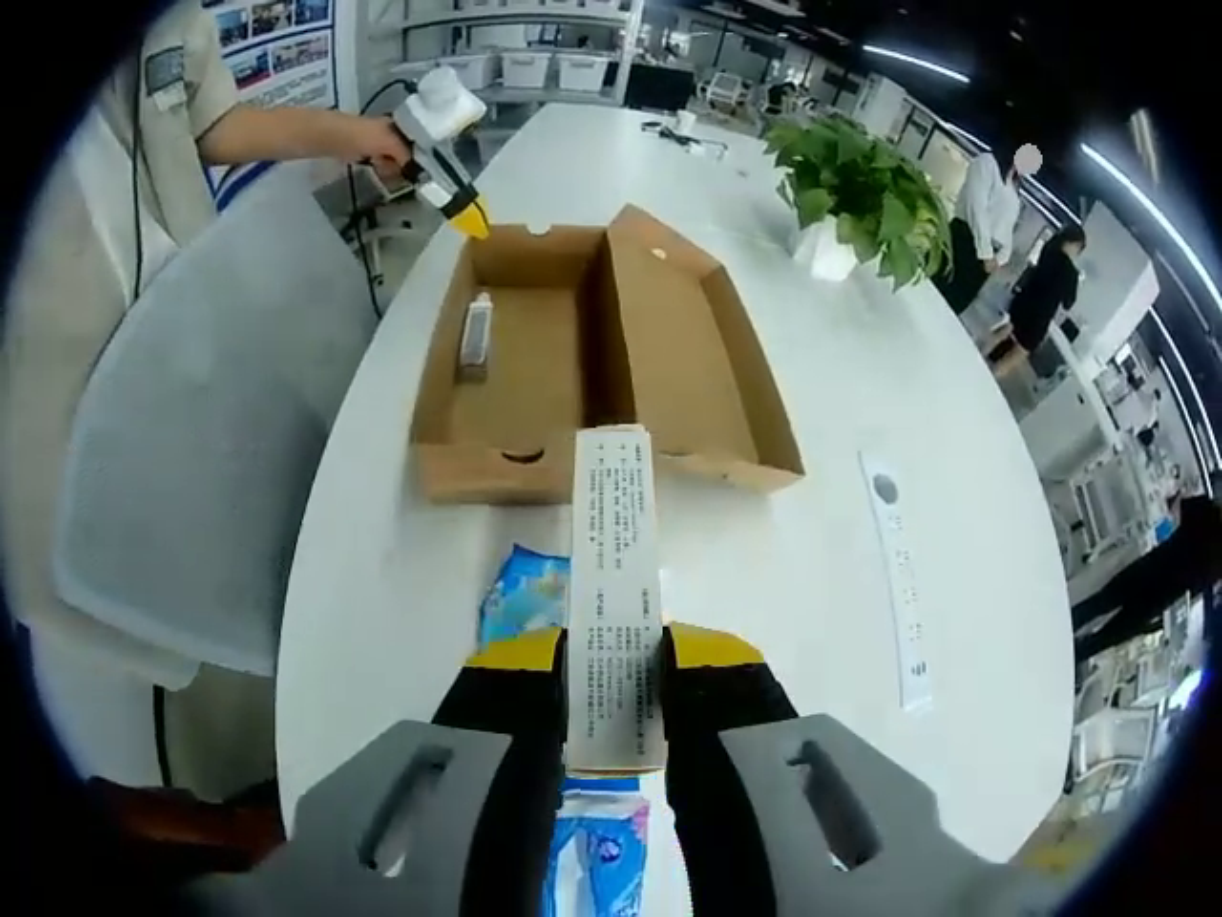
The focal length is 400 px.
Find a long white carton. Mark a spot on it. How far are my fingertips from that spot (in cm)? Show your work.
Where the fingertips would meet: at (645, 616), depth ≈ 12.8 cm
Long white carton: at (613, 577), depth ≈ 11.8 cm
Ahead = object depth − fingertip depth = 11.8 − 12.8 = -1.0 cm
Right of the fingertips ≈ -1.1 cm
Down from the fingertips ≈ -1.7 cm
Straight-line distance = √(ahead² + right² + down²) = √((-1.0)² + (-1.1)² + (-1.7)²) = 2.3 cm
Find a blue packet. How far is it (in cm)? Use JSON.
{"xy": [527, 597], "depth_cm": 25.4}
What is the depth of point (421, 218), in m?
1.750
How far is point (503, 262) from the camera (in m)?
0.419
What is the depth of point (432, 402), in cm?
28.5
